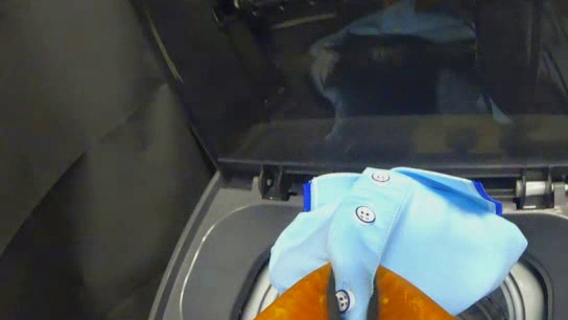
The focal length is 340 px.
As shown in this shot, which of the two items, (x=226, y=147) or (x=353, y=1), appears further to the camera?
(x=226, y=147)

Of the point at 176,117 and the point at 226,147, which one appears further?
the point at 176,117

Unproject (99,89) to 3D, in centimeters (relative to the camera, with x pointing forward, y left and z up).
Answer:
(58.9, 36.9, 14.1)

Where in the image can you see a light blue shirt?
(403, 231)

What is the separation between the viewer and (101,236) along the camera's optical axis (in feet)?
2.125

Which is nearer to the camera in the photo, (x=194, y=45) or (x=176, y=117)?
(x=194, y=45)

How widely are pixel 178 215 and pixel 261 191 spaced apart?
0.513m

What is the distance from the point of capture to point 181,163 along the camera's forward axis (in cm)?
75.1

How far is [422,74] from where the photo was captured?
217mm

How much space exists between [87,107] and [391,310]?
658 millimetres

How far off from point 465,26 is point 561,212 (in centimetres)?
17.6

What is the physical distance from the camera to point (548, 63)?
167mm

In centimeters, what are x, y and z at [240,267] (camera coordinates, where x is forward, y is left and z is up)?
(33.7, 4.9, -12.6)

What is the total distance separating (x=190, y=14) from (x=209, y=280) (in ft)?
0.877

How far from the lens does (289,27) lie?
0.219 m

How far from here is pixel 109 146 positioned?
0.630 m

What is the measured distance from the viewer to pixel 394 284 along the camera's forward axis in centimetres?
12.3

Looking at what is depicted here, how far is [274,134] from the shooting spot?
0.322 metres

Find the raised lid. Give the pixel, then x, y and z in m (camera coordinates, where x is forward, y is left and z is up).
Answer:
(413,48), at (0.201, -0.083, 0.084)
